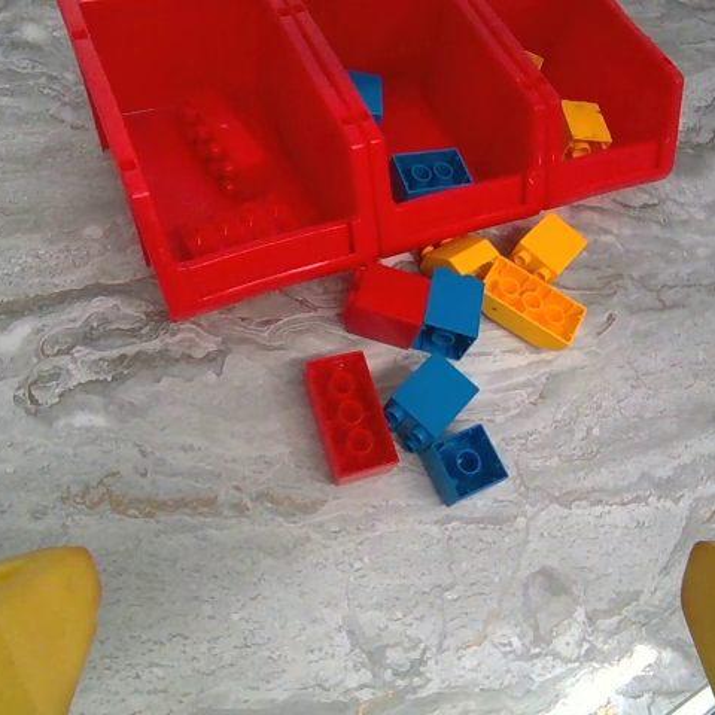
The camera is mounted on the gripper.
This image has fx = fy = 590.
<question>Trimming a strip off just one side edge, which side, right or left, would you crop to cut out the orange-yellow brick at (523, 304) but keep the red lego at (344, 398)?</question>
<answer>right</answer>
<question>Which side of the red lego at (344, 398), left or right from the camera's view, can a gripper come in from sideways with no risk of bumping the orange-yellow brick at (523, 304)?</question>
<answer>left</answer>
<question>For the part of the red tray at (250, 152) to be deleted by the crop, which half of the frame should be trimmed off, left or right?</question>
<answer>left</answer>
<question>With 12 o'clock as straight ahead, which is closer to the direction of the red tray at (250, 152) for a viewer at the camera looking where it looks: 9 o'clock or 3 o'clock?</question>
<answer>9 o'clock</answer>
